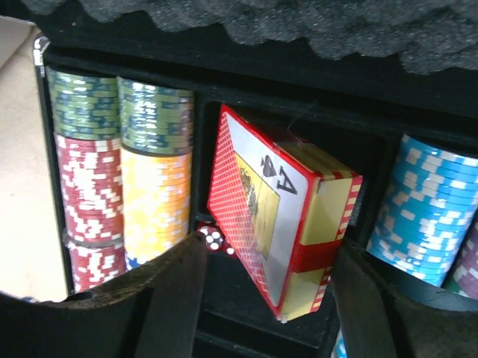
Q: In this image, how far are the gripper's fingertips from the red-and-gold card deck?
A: 28 millimeters
